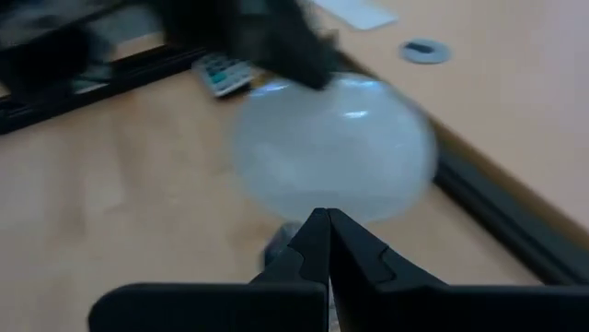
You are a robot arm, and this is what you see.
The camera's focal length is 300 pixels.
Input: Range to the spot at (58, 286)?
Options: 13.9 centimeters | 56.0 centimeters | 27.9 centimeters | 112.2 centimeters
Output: 27.9 centimeters
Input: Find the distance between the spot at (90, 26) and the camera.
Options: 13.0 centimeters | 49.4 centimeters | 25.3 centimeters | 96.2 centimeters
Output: 13.0 centimeters
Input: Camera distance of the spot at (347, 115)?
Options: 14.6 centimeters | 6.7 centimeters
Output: 14.6 centimeters
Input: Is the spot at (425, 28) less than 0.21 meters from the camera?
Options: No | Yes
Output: No
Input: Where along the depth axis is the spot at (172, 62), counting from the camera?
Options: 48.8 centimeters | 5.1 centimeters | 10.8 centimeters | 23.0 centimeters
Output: 48.8 centimeters
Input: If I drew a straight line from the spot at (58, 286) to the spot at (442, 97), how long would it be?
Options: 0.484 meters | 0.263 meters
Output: 0.484 meters
